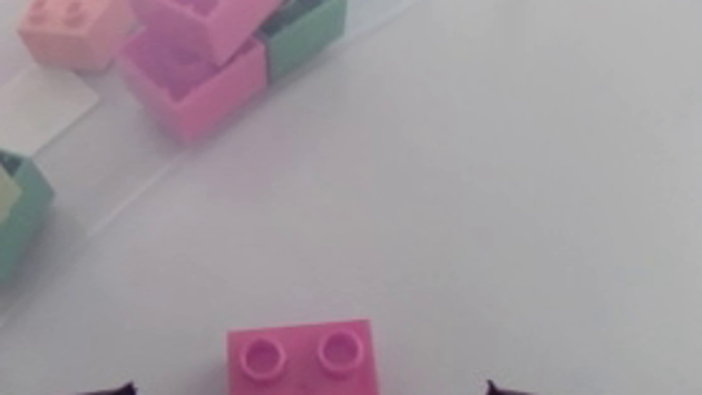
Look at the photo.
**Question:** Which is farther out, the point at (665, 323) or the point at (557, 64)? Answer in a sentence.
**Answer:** Comparing how far the point at (665, 323) and the point at (557, 64) are from the camera, the farther is the point at (557, 64).

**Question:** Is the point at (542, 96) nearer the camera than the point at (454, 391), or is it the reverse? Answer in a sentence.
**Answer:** In this photo, of the point at (542, 96) and the point at (454, 391), the one closer to the camera is the point at (454, 391).

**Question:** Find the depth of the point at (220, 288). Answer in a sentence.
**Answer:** Along the camera's viewing axis, the point at (220, 288) is 14.3 centimeters out.

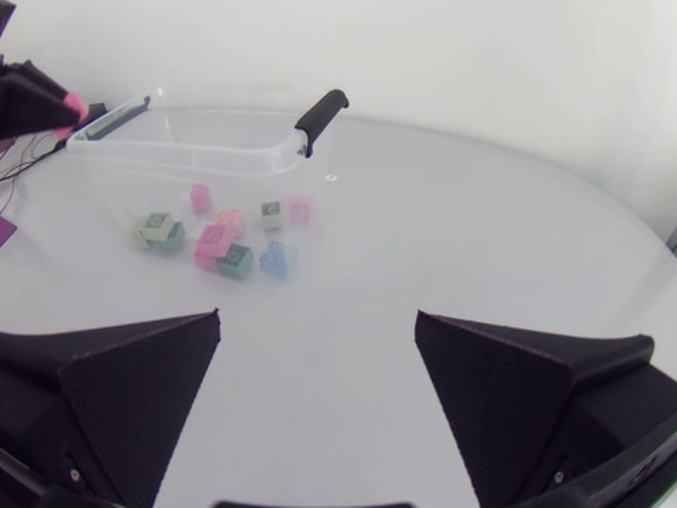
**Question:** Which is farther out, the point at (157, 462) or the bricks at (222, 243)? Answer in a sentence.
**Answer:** Comparing how far the point at (157, 462) and the bricks at (222, 243) are from the camera, the farther is the bricks at (222, 243).

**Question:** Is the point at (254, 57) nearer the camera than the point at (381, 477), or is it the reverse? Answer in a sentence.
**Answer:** In this photo, of the point at (254, 57) and the point at (381, 477), the one closer to the camera is the point at (381, 477).

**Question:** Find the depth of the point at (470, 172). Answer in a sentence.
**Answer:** Along the camera's viewing axis, the point at (470, 172) is 53.8 centimeters out.

